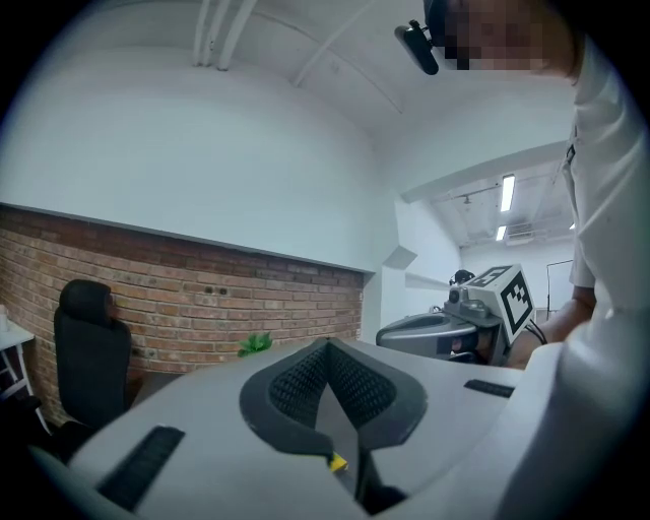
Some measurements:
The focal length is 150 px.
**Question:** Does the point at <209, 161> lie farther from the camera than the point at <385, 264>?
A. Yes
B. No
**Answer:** B

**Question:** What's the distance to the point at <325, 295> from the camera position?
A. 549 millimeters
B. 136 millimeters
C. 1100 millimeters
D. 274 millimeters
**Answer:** C

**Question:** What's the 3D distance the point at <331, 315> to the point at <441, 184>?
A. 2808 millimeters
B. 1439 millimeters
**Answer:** B

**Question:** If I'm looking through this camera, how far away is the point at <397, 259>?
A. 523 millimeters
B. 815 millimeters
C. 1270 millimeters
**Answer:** C

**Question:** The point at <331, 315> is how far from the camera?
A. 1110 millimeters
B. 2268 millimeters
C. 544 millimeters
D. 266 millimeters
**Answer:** A

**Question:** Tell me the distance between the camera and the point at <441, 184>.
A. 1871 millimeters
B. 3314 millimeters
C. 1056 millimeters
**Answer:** C

